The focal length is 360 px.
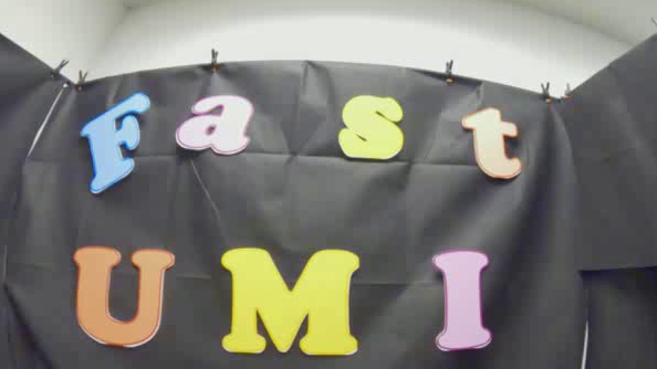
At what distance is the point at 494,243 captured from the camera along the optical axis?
0.889m

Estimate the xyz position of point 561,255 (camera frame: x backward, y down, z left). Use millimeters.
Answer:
(-839, 194, -658)

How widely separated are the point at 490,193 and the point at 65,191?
53.39 inches

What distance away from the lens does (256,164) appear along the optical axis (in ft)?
3.290

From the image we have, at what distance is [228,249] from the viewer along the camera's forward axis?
35.03 inches

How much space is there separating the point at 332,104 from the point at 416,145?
0.983 ft

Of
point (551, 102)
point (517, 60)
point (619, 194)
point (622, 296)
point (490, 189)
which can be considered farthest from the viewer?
point (517, 60)

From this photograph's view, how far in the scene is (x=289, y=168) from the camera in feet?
3.278

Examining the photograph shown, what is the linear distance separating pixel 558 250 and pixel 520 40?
1.121m

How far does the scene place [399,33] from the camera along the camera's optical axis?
131.6cm

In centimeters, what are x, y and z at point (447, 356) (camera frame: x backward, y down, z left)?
(-77.3, 49.3, -30.5)

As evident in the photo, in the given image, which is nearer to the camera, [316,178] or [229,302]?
[229,302]

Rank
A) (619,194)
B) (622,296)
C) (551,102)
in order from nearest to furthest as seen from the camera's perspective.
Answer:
1. (622,296)
2. (619,194)
3. (551,102)

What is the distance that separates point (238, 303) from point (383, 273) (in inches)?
14.99

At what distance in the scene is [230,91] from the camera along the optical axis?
1142 millimetres

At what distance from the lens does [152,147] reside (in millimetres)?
1036

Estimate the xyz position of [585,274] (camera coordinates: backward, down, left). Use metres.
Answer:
(-0.813, 0.253, -0.750)

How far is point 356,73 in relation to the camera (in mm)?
1182

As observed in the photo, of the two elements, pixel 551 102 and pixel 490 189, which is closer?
pixel 490 189

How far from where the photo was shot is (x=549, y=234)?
877mm

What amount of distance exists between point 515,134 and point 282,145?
74.8 cm

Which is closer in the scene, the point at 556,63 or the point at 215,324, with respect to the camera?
the point at 215,324

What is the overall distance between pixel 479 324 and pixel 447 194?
42.1 centimetres
